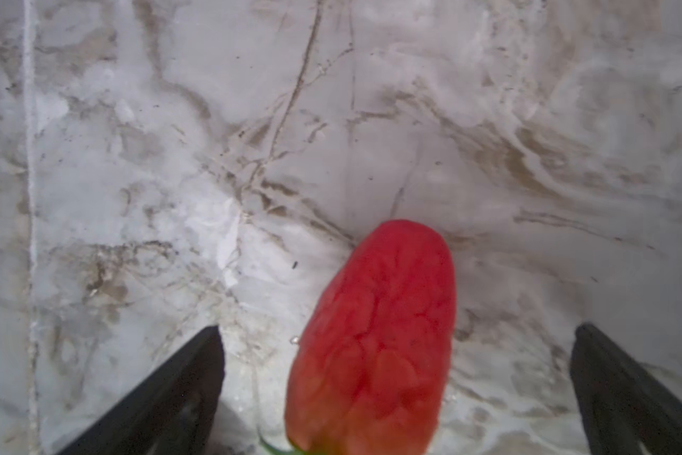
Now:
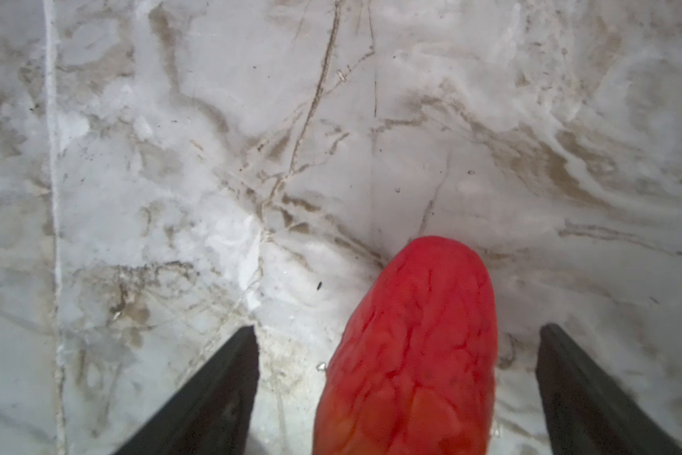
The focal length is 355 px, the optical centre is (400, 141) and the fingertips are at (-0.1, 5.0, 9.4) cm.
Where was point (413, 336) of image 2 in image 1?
[379, 305]
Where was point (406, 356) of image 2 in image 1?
[372, 321]
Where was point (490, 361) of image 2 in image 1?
[448, 328]
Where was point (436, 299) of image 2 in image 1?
[402, 273]
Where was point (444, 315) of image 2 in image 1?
[409, 287]
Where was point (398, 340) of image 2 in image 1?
[366, 308]
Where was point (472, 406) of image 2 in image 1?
[430, 364]
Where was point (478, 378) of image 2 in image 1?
[436, 341]
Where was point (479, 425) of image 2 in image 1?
[436, 380]
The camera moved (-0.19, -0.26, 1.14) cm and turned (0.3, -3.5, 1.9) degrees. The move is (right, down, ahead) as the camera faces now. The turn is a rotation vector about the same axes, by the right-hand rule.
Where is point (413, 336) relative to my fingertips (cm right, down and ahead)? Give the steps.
In image 1: (379, 305)
Lens distortion: small
Without the rotation = (379, 305) rotated by (-0.3, 3.5, -1.9) degrees = (406, 307)
Shift in y = 307 - 336 = -29 px
Pixels from centre = 307 - 141 = 166 px
Depth = (focal length * move down - pixels from centre * move ahead) / shift = (355 * (-0.26) - 166 * 1.14) / (-29) = (-92.3 - 189.24) / (-29) = -281.54 / (-29) = 9.7 cm
Right of the camera ~ 0.4 cm
Down from the camera ~ 5.0 cm
Offset = (right, down, depth) - fingertips = (0.4, 5.0, 9.7) - (-0.1, 5.0, 9.4) = (0.5, 0.0, 0.3) cm
Would the fingertips close on that exact spot? yes
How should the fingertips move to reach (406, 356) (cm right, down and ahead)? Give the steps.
In image 1: (372, 321)
Lens distortion: small
Without the rotation = (372, 321) rotated by (-0.3, 3.5, -1.9) degrees = (400, 323)
Shift in y = 323 - 356 = -33 px
Pixels from centre = 323 - 141 = 182 px
Depth = (focal length * move down - pixels from centre * move ahead) / shift = (355 * (-0.26) - 182 * 1.14) / (-33) = (-92.3 - 207.48) / (-33) = -299.78 / (-33) = 9.1 cm
Right of the camera ~ 0.2 cm
Down from the camera ~ 5.1 cm
Offset = (right, down, depth) - fingertips = (0.2, 5.1, 9.1) - (-0.1, 5.0, 9.4) = (0.3, 0.1, -0.3) cm
Would the fingertips close on that exact spot? yes
